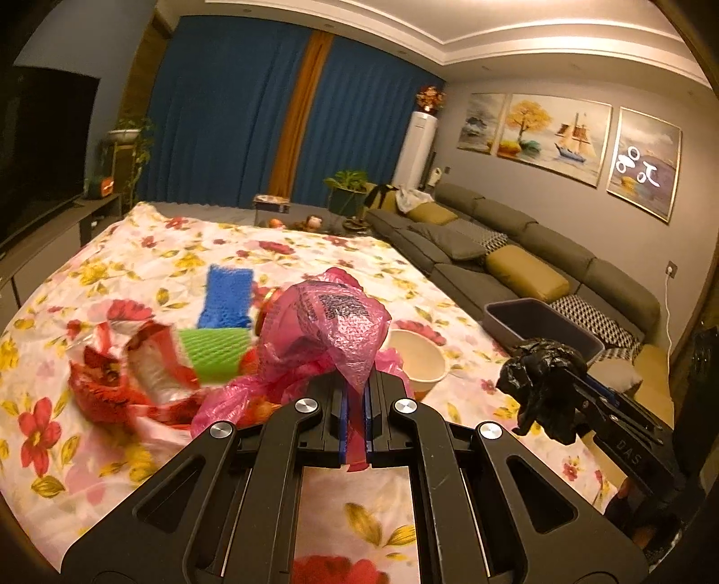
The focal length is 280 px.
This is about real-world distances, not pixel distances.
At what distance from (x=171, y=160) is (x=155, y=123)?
0.530m

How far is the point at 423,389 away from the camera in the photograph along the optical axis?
0.213 m

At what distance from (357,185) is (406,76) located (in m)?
2.592

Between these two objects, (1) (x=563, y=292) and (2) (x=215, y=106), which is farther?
(2) (x=215, y=106)

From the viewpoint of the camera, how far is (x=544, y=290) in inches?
56.24

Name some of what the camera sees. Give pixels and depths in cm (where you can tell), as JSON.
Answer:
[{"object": "floral-covered table", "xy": [148, 256], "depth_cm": 38.9}, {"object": "red wrapper", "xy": [117, 382]}, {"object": "crumpled pink plastic bag", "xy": [333, 324], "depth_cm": 10.3}]

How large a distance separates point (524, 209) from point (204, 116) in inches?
135.16

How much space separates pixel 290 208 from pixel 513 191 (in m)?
2.015

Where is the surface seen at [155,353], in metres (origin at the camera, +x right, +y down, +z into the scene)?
(-0.172, 0.057, 0.184)

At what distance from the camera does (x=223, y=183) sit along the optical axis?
2.750 metres

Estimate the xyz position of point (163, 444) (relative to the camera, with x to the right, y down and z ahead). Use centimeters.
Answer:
(-12.1, 9.9, 11.8)

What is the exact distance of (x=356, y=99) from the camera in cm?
278.2

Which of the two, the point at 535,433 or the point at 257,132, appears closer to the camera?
the point at 535,433

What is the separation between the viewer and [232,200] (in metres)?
2.886

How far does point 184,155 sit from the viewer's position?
239.8 cm

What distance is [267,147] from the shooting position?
9.008 ft

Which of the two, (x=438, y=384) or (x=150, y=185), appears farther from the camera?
(x=150, y=185)

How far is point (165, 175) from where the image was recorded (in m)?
2.413
